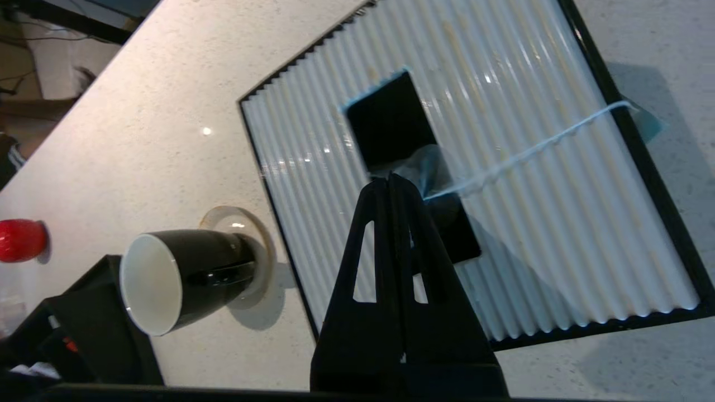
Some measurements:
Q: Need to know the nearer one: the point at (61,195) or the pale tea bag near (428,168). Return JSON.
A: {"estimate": "pale tea bag near (428,168)"}
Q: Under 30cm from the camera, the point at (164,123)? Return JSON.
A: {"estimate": false}
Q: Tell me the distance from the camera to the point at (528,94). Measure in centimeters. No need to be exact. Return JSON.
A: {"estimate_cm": 10}
